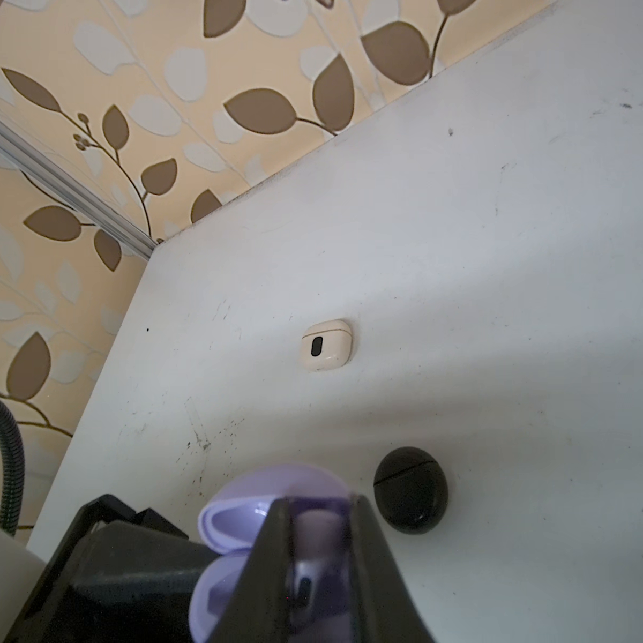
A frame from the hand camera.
How far is the lavender earbud at pixel (309, 561) from me, looking through this camera? A rough figure will do. I'd estimate 8 centimeters.
